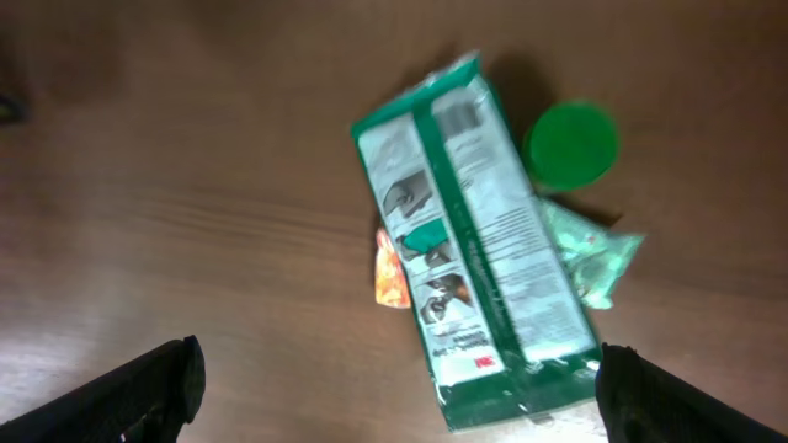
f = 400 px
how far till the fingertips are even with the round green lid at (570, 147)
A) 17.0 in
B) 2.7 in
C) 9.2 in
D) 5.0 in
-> C)
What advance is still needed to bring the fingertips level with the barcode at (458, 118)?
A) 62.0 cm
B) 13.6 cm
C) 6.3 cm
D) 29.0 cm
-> D)
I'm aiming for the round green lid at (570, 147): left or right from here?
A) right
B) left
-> A)
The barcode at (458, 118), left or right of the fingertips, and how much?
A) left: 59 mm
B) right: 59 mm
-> B)
